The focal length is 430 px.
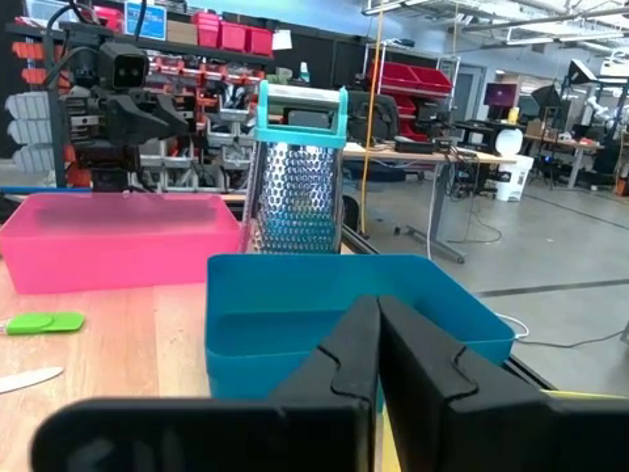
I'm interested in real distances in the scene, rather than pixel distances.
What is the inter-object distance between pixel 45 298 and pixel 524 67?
5.769m

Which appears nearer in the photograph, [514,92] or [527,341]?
[527,341]

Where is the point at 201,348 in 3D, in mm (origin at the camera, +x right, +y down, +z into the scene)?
(-107, 106, 404)

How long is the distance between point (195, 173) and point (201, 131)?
21.8cm

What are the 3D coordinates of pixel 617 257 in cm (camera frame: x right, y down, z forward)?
(254.3, 18.2, 341.7)

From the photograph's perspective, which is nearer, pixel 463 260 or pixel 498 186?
pixel 463 260

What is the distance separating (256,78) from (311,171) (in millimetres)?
1821

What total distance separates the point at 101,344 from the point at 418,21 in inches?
209.76

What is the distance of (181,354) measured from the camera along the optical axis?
1.286 ft

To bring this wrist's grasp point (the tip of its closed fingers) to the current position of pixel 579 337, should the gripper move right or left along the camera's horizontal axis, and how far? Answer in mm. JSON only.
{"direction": "right", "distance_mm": 1375}

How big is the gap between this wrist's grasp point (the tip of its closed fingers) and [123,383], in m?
0.310

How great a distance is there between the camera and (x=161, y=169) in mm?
2105

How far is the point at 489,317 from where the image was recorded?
378 mm

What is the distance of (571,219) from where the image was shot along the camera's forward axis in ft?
14.672

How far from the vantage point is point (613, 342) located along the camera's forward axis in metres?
2.118

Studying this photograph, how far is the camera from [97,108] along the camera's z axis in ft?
1.683

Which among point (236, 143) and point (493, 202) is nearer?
point (236, 143)

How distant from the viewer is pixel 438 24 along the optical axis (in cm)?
486.5

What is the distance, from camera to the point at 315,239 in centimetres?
55.3

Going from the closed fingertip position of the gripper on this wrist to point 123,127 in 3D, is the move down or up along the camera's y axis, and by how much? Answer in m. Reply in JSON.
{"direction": "up", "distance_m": 0.149}

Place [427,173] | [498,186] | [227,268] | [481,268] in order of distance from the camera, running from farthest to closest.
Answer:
[498,186]
[427,173]
[481,268]
[227,268]

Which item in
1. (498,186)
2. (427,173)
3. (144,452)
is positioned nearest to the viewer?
(144,452)

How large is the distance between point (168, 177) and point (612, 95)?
5402mm

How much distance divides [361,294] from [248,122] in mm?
1883

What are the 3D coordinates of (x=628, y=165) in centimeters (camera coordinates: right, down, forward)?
(394.4, -88.1, 511.8)

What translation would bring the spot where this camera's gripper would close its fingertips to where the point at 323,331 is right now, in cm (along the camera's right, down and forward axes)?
(-0.6, 8.2, 34.0)

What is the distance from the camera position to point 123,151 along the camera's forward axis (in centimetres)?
66.7
